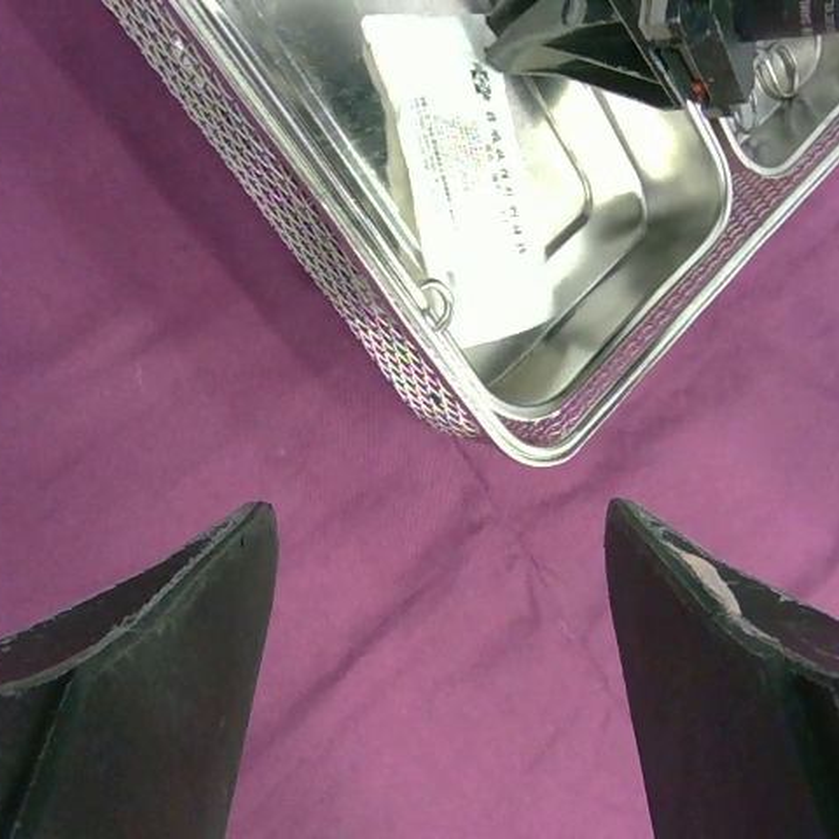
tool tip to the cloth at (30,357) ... 0.164 m
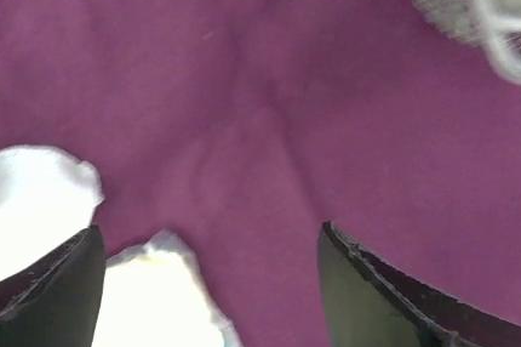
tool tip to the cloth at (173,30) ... 0.110 m
